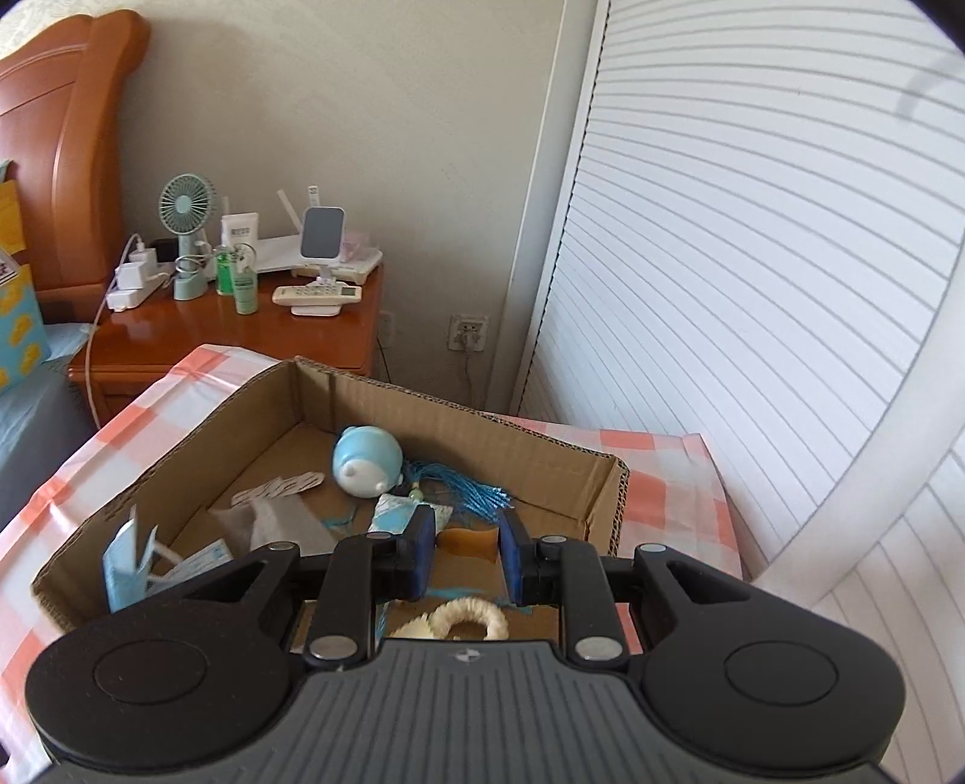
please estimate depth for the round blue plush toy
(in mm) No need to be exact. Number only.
276
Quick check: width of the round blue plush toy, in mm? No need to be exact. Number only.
46
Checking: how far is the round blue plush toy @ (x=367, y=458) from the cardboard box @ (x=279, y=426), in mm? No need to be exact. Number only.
101
